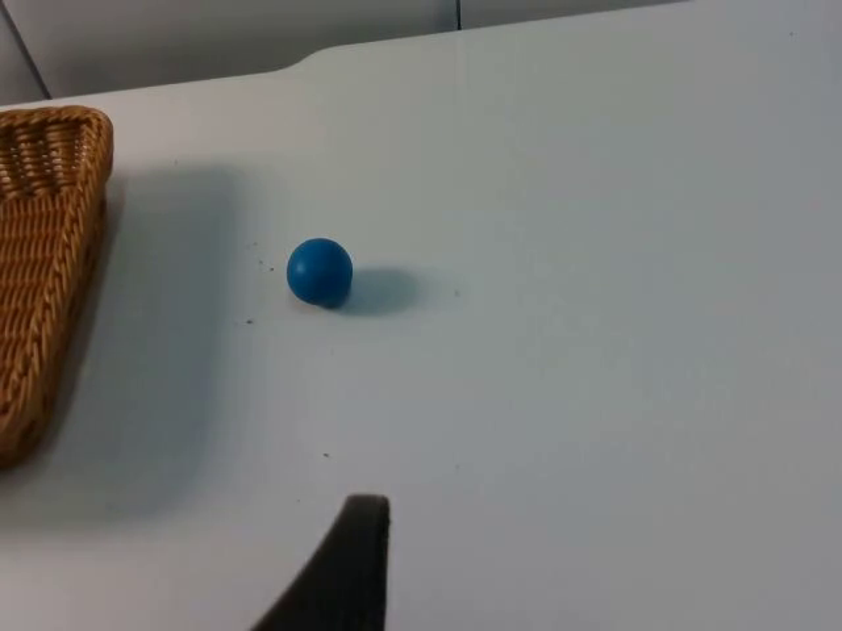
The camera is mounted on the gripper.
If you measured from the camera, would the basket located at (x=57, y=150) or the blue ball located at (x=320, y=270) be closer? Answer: the blue ball
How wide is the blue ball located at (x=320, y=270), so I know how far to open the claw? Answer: 4.0 cm
